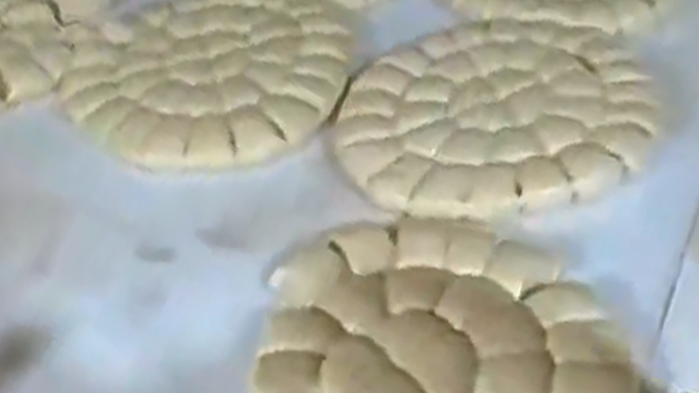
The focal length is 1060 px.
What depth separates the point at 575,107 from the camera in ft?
2.93

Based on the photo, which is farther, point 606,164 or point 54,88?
point 54,88

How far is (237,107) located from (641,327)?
1.296 ft

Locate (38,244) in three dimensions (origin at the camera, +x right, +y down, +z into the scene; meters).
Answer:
(-0.236, 0.036, 0.806)

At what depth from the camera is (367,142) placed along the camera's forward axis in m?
0.90

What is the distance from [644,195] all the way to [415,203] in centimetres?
17.9

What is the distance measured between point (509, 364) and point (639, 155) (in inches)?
9.82

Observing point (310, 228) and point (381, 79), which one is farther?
point (381, 79)

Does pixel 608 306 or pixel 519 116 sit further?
pixel 519 116

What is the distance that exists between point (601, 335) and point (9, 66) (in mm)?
626

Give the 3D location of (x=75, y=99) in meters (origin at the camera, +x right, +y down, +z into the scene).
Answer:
(-0.255, -0.091, 0.988)

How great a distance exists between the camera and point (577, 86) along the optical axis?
910 millimetres

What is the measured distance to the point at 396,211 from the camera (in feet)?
2.77

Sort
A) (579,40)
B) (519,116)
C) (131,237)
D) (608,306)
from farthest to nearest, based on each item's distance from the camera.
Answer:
(579,40) > (519,116) > (131,237) > (608,306)

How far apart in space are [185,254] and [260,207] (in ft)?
0.25

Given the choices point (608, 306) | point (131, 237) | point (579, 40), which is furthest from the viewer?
point (579, 40)

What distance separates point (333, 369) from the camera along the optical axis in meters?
0.70

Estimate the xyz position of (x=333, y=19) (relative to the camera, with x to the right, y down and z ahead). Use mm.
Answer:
(-16, -175, 1043)

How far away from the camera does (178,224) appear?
811mm

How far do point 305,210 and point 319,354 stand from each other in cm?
16.6

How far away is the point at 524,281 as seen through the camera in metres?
0.75

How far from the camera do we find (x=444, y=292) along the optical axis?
28.96 inches

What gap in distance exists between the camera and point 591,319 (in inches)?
27.81
